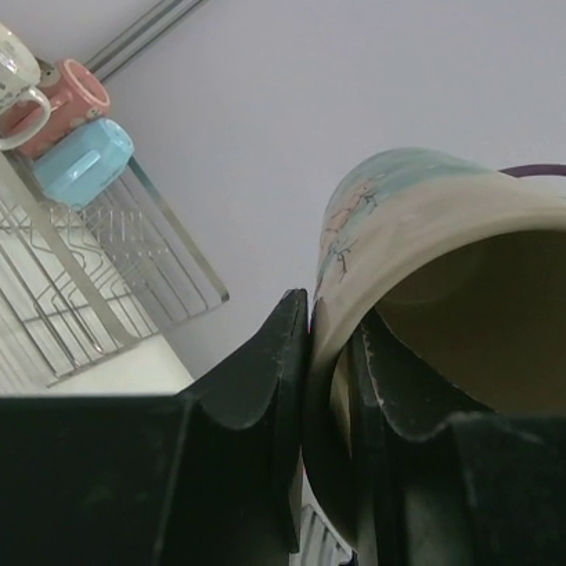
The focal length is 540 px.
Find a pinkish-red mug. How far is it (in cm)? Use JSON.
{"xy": [78, 96], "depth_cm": 67.8}
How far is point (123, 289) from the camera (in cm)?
75.4
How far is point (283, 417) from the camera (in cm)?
7.7
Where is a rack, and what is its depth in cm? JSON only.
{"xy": [47, 288], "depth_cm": 59.1}
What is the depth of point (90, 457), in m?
0.032
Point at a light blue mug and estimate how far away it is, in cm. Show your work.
Position in the image: (87, 161)
Edge pixels: (46, 196), (123, 130)
Size in the image = √((123 - 46)² + (196 - 130)²) = 101 px
Actual size ≈ 12.6 cm
Depth = focal length · actual size / size in the image = 540 · 12.6 / 101 = 67.4 cm
